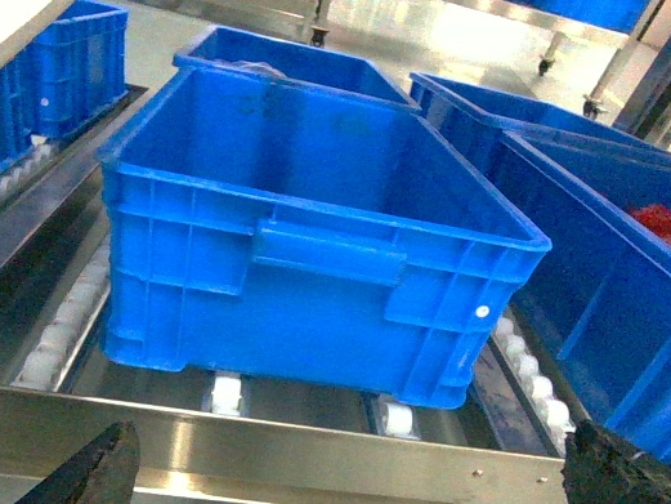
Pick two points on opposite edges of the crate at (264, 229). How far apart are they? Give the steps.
Real size ≈ 30.8 cm
Opposite edges: (107, 208), (535, 266)
Size in pixels = √((535 - 107)² + (266 - 208)²) = 432 px
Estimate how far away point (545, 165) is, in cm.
67.6
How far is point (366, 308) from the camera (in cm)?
38.2
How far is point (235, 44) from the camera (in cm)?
111.4
